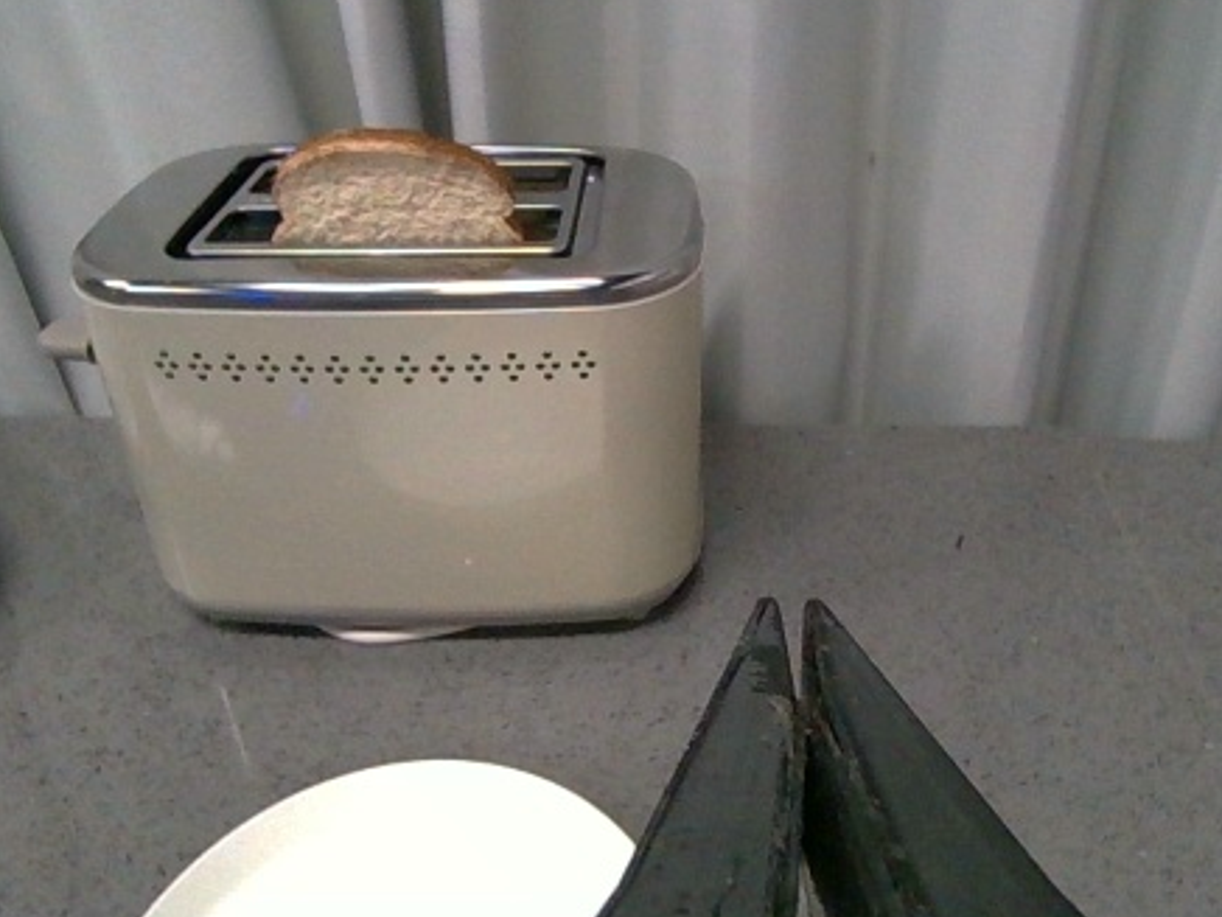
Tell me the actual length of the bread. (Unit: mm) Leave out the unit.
91

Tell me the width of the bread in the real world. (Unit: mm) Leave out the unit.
46

